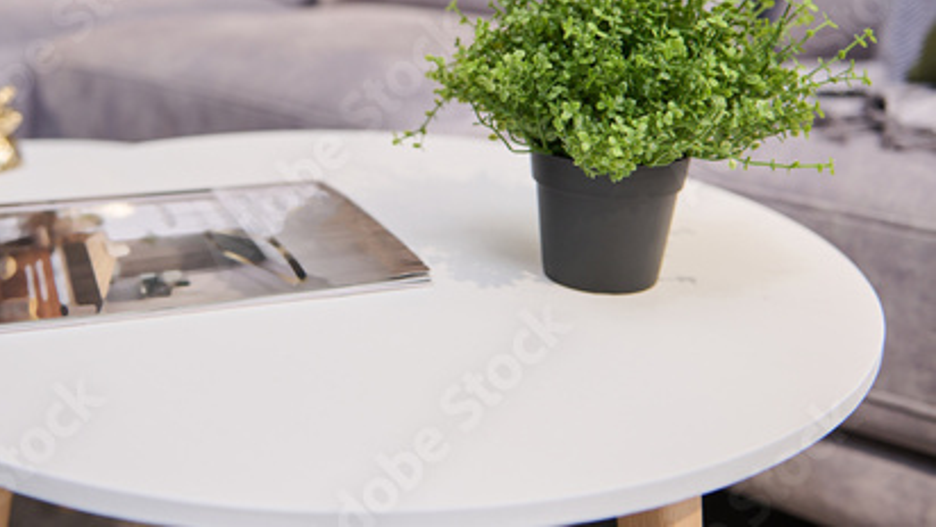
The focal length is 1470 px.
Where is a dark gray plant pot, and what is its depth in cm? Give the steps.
Pixel: (605, 223)
Endpoints: (541, 226), (671, 221)
Apparent span = sqrt((671 - 541)^2 + (226 - 221)^2) = 130 px
Physical span ≈ 10.2 cm
Distance from the camera = focal length * physical span / apparent span = 1470 * 10.2 / 130 = 115.3 cm
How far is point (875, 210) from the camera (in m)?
1.48
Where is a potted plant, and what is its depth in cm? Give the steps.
Pixel: (630, 87)
Endpoints: (398, 137), (807, 1)
Apparent span = sqrt((807 - 398)^2 + (137 - 1)^2) = 431 px
Physical span ≈ 33.1 cm
Distance from the camera = focal length * physical span / apparent span = 1470 * 33.1 / 431 = 112.9 cm
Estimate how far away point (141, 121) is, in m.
2.15
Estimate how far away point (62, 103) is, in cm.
230.0
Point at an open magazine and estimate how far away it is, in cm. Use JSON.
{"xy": [114, 260], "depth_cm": 120.5}
